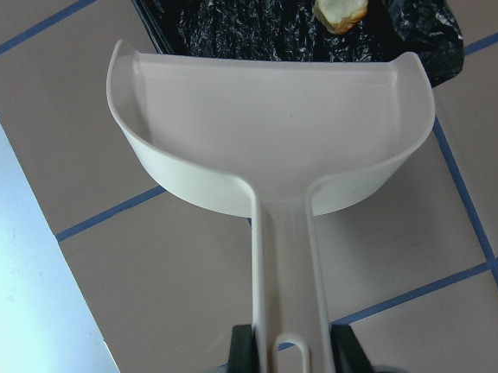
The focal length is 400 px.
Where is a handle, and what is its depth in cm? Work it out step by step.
Position in the image: (290, 314)
Opposite edges: (253, 309), (325, 305)
Span in the image = √((325 - 253)² + (309 - 305)²) = 72 px
Real span ≈ 2.7 cm
Depth = focal length · real span / span in the image = 400 · 2.7 / 72 = 15.0 cm
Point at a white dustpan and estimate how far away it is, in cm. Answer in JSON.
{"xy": [274, 142], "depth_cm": 25.5}
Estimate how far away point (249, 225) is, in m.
0.482
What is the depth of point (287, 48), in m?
0.446
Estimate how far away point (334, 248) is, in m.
0.477
